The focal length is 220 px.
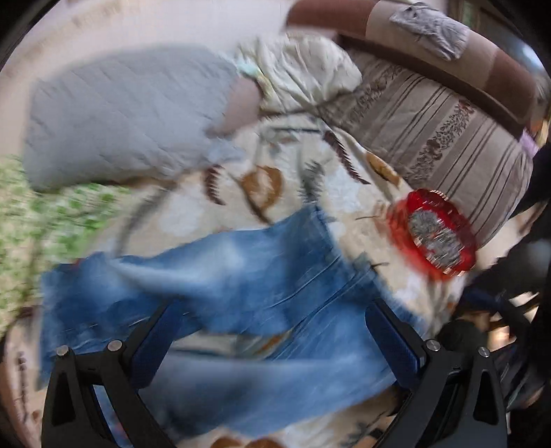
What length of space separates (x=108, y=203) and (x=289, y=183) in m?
0.39

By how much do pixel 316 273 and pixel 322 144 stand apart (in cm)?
40.4

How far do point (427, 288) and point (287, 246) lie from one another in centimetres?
26.7

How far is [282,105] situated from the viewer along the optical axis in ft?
1.97

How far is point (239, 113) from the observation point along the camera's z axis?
55.9 centimetres

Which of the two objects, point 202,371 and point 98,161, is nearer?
point 202,371

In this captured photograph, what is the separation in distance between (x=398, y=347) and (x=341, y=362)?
0.20m

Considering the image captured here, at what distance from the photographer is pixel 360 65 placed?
53.2 cm

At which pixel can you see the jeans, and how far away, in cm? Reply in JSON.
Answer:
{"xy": [239, 288], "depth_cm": 25.9}

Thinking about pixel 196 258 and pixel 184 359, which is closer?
pixel 184 359

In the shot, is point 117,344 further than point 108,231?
No

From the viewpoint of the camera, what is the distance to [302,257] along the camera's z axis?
0.944ft

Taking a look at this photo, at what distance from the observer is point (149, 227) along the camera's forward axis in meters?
0.35

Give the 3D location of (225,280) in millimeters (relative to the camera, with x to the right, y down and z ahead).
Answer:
(-63, 70, 256)

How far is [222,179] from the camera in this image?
43.3cm

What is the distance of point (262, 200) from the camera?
1.300ft

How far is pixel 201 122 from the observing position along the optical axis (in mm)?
394

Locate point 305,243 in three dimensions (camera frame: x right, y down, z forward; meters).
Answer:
(0.042, 0.027, 0.300)
